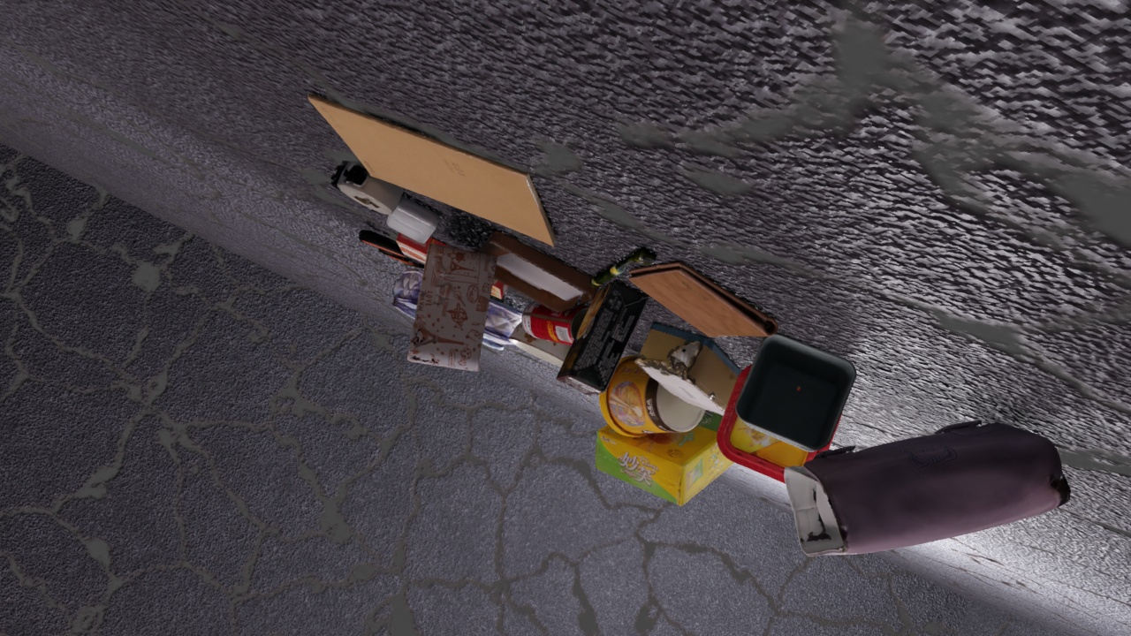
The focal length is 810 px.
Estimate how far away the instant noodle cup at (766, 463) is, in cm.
91.6
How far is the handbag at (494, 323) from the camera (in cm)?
127.5
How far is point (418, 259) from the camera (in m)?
1.191
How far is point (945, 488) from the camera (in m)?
0.669
